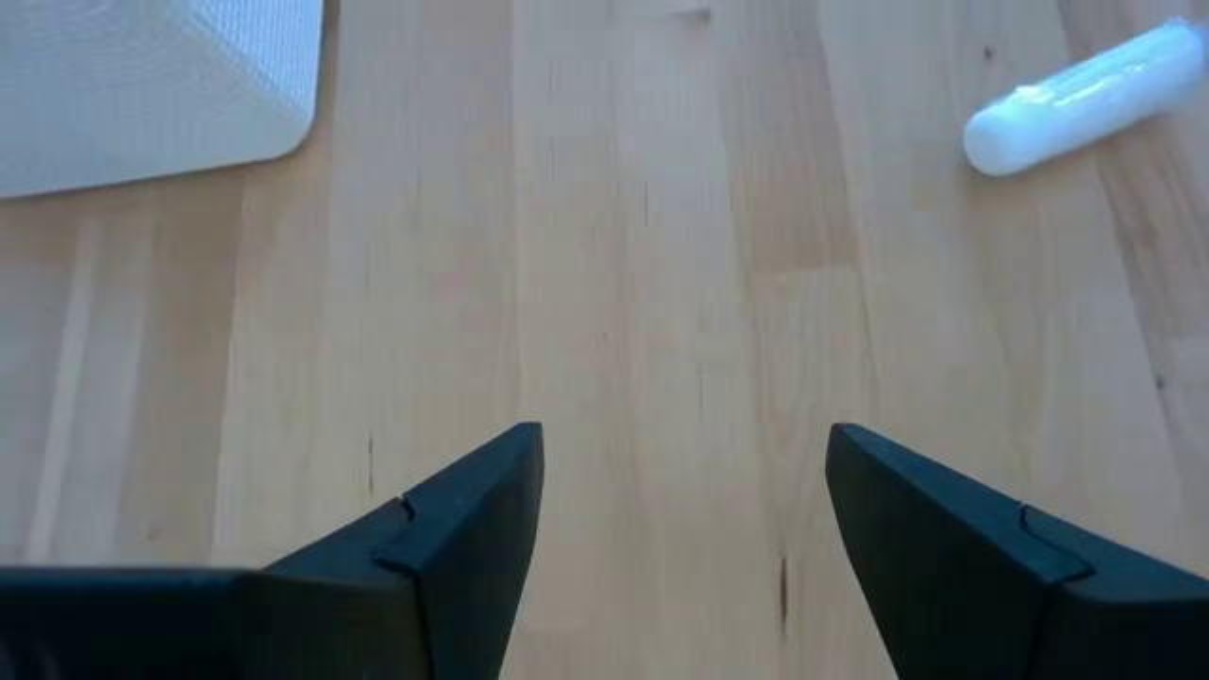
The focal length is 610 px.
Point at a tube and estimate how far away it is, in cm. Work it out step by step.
Pixel: (1085, 99)
Edges: (1073, 65), (1104, 134)
Span in pixels = √((1104 − 1073)² + (134 − 65)²) = 76 px
Real span ≈ 2.9 cm
Distance = focal length × real span / span in pixels = 610 × 2.9 / 76 = 23.3 cm
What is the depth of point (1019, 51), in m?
0.259
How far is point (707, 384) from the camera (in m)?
0.247
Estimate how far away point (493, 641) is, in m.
0.083
